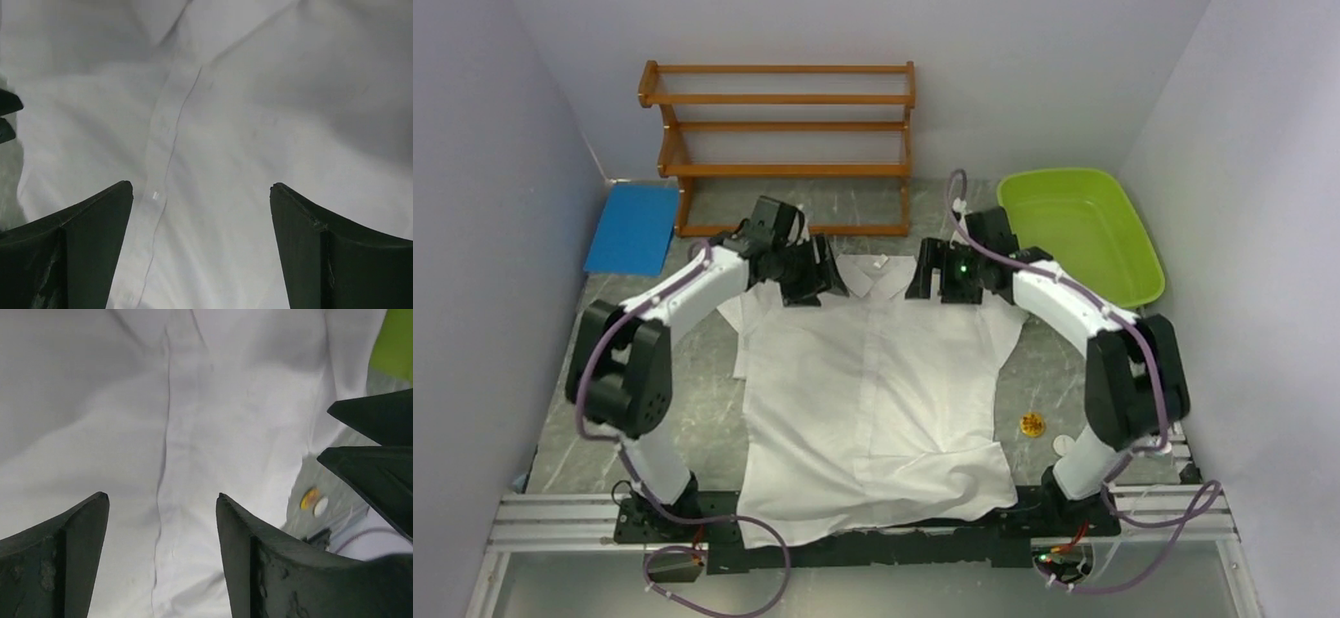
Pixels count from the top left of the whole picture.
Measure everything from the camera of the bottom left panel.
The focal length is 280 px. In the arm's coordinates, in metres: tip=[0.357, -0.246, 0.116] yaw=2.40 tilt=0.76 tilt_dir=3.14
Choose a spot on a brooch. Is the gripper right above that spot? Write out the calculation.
Brooch: pixel (309, 498)
Where the gripper would land: (93, 444)
Gap right in the image: about 0.370 m
Gap up in the image: about -0.170 m
Image right, in the arm's axes = (cos(yaw), sin(yaw)) = (cos(2.40), sin(2.40)) = (-0.737, 0.675)
Image up, in the arm's axes = (-sin(yaw), cos(yaw)) = (-0.675, -0.737)
Move = gap right * image right + gap up * image up = 0.370 * (-0.737, 0.675) + (-0.170) * (-0.675, -0.737) = (-0.158, 0.375) m
Target = tip + move = (0.357, -0.246) + (-0.158, 0.375) = (0.199, 0.129) m
Distance to move = sqrt((-0.158)^2 + 0.375^2) = 0.407 m
Lined up (within 0.02 m)? 0.407 >= 0.02, so no
